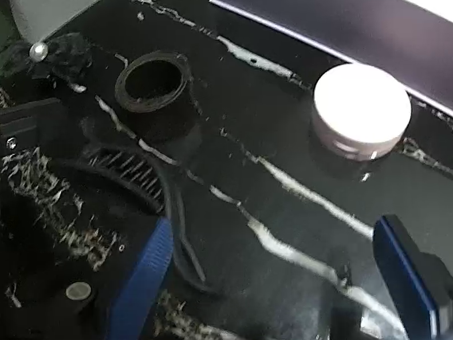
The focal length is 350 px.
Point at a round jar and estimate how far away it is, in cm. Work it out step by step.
Pixel: (361, 110)
Endpoints: (313, 92), (404, 131)
Apparent span = sqrt((404 - 313)**2 + (131 - 92)**2) = 99 px
Real span ~ 4.8 cm
Depth = focal length * real span / apparent span = 350 * 4.8 / 99 = 17.0 cm
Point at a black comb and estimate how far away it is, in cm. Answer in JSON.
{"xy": [137, 171], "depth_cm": 14.9}
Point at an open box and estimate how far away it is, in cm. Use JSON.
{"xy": [366, 27], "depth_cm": 19.0}
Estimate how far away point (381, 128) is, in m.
0.160
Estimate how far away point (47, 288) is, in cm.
13.0
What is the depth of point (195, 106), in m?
0.194
